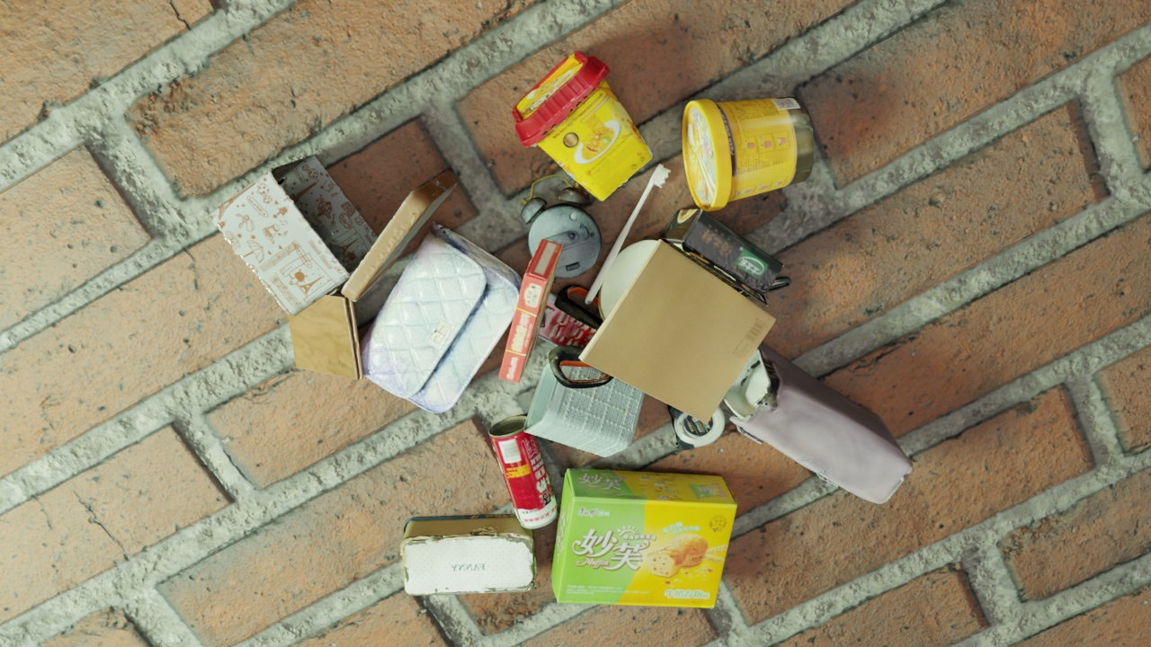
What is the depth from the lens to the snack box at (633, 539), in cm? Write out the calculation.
Edge pixels: (555, 538), (730, 538)
True size across the line of sight ≈ 21.9 cm
Size in the image = 730 - 555 = 175 px
Focal length ≈ 830 px
Depth = focal length × true size / size in the image = 830 × 21.9 / 175 = 103.9 cm
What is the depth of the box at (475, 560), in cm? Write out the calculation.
Edge pixels: (400, 556), (534, 552)
True size across the line of sight ≈ 17.0 cm
Size in the image = √((534 - 400)² + (556 - 552)²) = 134 px
Depth = focal length × true size / size in the image = 830 × 17.0 / 134 = 105.3 cm
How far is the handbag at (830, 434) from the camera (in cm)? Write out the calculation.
Edge pixels: (739, 380), (902, 483)
True size across the line of sight ≈ 22.6 cm
Size in the image = √((902 - 739)² + (483 - 380)²) = 193 px
Depth = focal length × true size / size in the image = 830 × 22.6 / 193 = 97.2 cm
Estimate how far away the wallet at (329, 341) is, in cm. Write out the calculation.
Edge pixels: (334, 293), (334, 375)
True size across the line of sight ≈ 9.5 cm
Size in the image = 375 - 293 = 82 px
Depth = focal length × true size / size in the image = 830 × 9.5 / 82 = 96.2 cm
